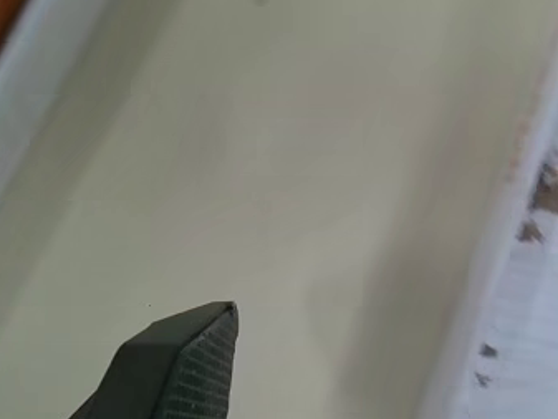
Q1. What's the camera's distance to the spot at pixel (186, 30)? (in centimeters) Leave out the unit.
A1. 14.2

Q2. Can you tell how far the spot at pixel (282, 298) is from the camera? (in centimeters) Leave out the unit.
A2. 13.9

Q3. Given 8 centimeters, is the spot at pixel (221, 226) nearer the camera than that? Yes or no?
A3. no

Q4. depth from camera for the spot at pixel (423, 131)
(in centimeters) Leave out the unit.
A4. 14.0

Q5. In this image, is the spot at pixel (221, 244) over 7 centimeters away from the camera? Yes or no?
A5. yes

